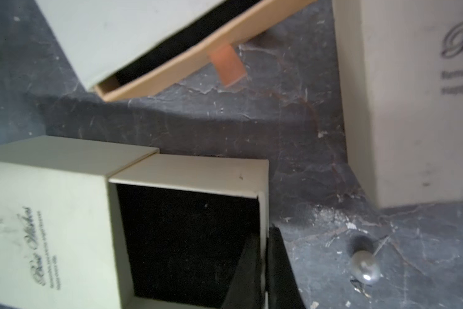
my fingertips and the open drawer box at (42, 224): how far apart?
97 mm.

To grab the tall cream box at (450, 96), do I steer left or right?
Right.

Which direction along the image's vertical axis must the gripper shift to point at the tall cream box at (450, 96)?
Up.

